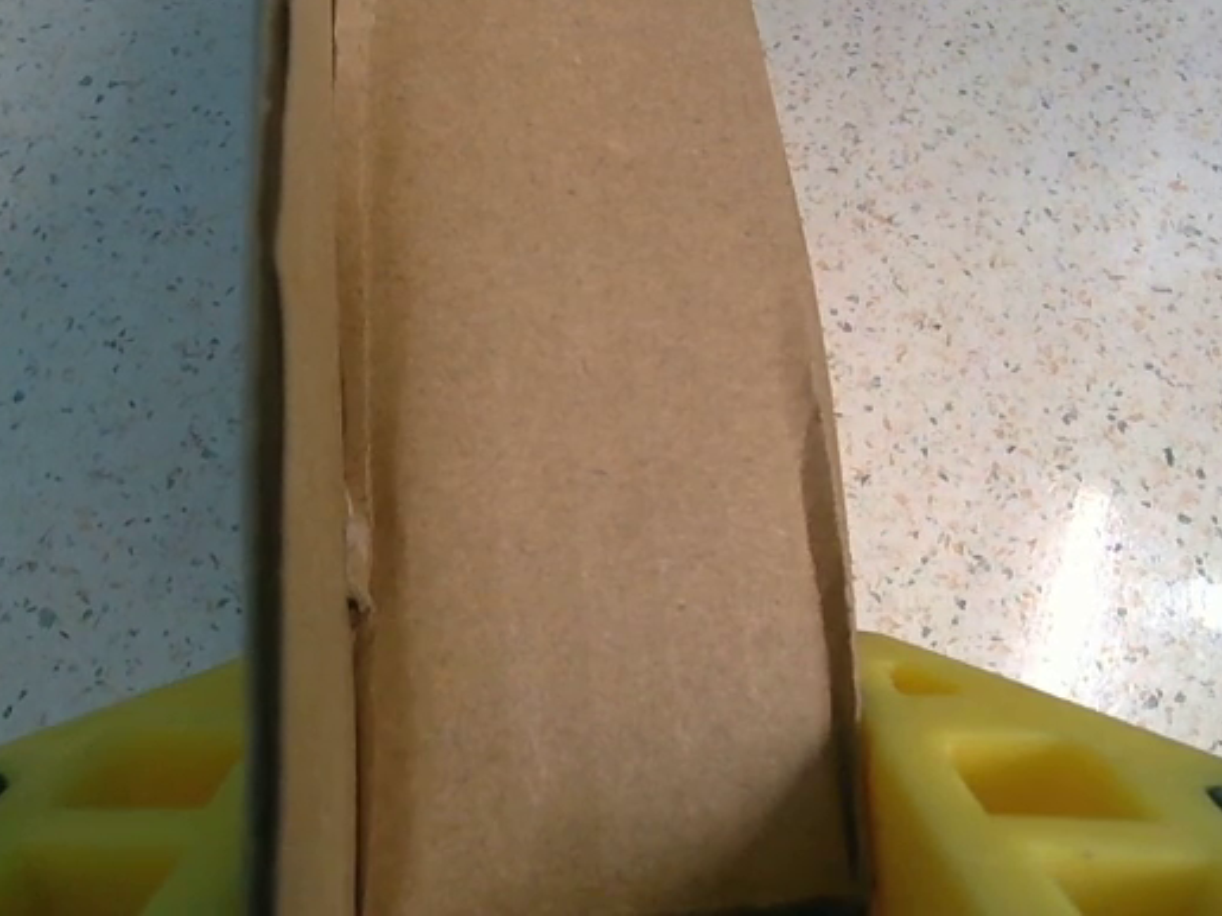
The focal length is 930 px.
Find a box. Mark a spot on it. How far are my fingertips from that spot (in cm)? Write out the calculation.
Where the fingertips would meet: pixel (598, 684), depth ≈ 9.3 cm
Box: pixel (556, 653), depth ≈ 7.4 cm
Forward = object depth - fingertip depth = 7.4 - 9.3 = -1.9 cm
Right of the fingertips ≈ -0.4 cm
Down from the fingertips ≈ -1.0 cm
Distance = √(forward² + right² + down²) = √((-1.9)² + (-0.4)² + (-1.0)²) = 2.2 cm
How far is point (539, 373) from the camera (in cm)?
8.3
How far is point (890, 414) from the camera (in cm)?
26.0
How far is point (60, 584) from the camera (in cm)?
23.2
